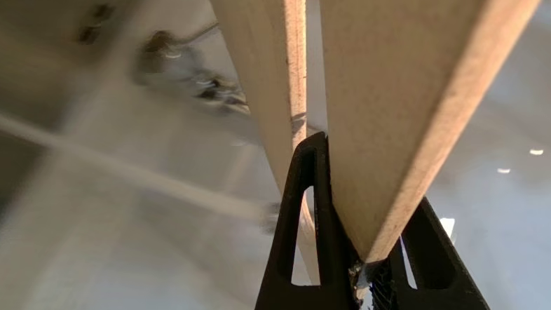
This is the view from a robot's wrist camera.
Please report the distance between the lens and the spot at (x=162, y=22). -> It's 0.515 m away.
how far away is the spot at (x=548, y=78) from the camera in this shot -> Somewhere near 0.549 m.
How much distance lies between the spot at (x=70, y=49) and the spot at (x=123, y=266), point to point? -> Approximately 0.244 m.
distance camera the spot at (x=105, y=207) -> 0.538 m, roughly.
